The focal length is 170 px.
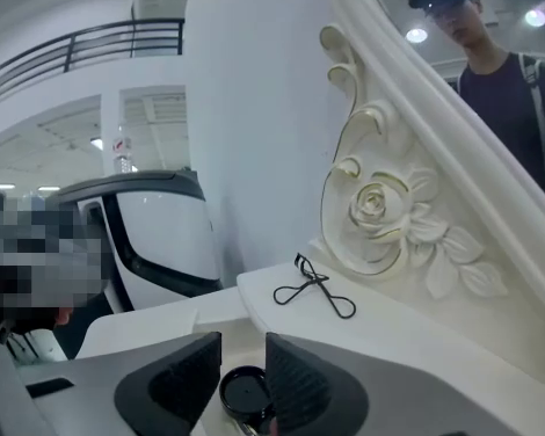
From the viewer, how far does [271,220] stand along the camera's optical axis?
0.466 meters

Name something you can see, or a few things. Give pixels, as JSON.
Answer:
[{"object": "small round black compact", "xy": [245, 393]}]

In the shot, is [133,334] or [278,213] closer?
[133,334]

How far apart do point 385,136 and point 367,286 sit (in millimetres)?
166

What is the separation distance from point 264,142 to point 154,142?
2.766 meters

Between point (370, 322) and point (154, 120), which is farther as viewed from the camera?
point (154, 120)

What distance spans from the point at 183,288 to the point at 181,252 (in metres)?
0.116

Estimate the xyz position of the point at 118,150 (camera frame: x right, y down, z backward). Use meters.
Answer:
(-0.510, -0.258, -0.458)

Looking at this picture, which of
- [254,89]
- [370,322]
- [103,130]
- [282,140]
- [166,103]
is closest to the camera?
[370,322]

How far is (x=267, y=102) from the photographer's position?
39.8 centimetres

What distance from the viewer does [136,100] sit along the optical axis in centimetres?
173.4

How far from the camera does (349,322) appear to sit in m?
0.140

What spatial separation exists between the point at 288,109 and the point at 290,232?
0.857ft

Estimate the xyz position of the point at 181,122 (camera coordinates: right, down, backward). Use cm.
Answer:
(-131.5, -150.8, -233.4)

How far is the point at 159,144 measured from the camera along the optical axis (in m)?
2.350

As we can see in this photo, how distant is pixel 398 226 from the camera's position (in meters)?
0.156

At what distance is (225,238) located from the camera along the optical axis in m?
0.857

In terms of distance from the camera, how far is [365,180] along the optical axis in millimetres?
192
